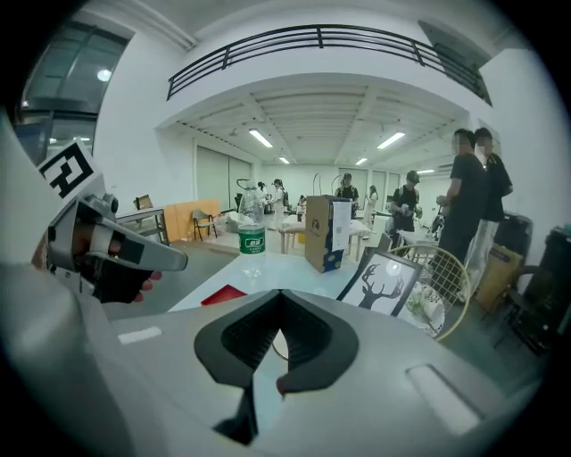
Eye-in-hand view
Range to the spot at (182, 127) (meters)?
roughly 2.25 m
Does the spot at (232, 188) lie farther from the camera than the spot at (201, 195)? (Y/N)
Y
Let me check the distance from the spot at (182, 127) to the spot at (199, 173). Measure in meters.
roughly 1.28 m
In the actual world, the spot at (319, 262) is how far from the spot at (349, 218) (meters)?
roughly 0.19 m
